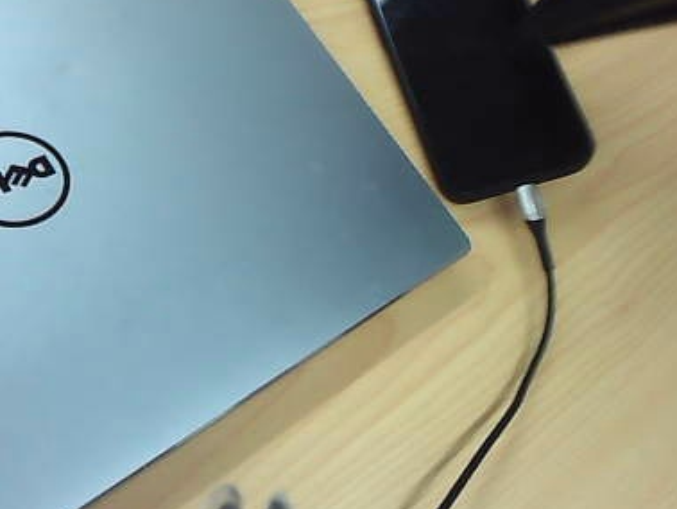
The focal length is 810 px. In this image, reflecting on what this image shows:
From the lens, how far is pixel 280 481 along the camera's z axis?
1.008 ft

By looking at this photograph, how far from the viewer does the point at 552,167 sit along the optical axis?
0.425 meters

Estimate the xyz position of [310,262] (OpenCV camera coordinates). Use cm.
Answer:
(-1.1, 0.3, 33.1)

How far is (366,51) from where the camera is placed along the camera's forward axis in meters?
0.425

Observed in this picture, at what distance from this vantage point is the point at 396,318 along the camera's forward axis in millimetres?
359

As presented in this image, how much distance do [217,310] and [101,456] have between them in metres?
0.066

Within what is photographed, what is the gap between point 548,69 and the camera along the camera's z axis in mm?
459

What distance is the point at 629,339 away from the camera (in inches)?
16.02

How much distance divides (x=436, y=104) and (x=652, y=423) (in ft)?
0.605

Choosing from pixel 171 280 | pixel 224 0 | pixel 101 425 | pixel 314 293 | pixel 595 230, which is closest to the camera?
pixel 101 425

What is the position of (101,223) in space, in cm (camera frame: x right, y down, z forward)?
(-8.8, -1.2, 30.2)

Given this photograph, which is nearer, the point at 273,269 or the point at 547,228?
the point at 273,269

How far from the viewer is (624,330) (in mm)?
408

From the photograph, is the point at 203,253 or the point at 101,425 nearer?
the point at 101,425

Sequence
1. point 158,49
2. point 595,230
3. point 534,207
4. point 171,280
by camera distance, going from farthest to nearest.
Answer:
point 595,230, point 534,207, point 158,49, point 171,280

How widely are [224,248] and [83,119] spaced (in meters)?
0.076

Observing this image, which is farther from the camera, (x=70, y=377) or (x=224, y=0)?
(x=224, y=0)

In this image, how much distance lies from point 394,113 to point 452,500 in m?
0.190

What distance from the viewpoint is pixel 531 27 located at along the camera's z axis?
403mm

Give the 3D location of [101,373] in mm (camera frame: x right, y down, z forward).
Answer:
(-81, 40, 279)

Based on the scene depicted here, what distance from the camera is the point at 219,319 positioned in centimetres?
30.4

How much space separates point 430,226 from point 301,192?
6.2 cm

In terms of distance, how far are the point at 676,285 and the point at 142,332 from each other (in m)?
0.289
